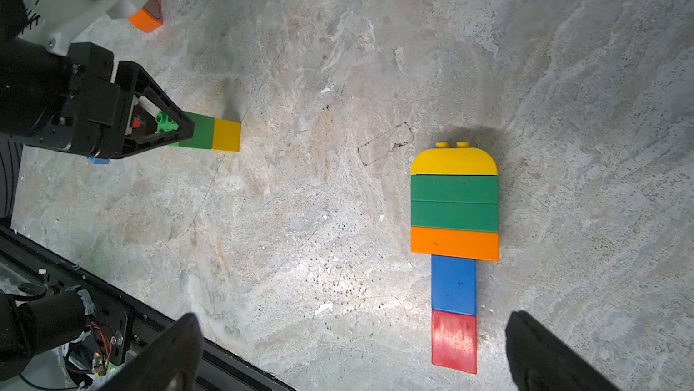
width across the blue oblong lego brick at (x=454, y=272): 1.2 in
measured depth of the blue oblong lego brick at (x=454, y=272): 9.2 in
